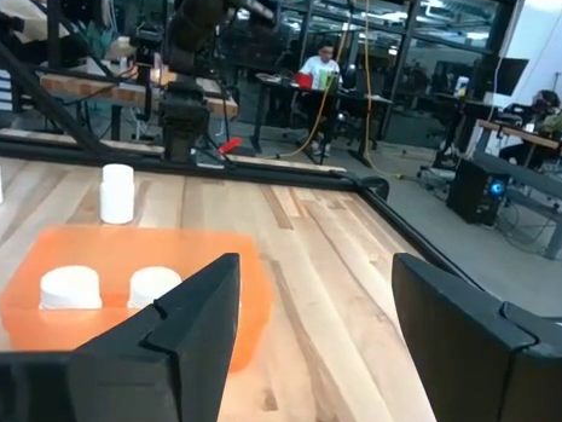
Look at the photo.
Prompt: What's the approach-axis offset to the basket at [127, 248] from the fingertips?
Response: approx. 0.236 m

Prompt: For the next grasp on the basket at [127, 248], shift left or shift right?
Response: left

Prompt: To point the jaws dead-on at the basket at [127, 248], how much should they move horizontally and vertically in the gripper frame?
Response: 0.161 m left / 0.109 m down

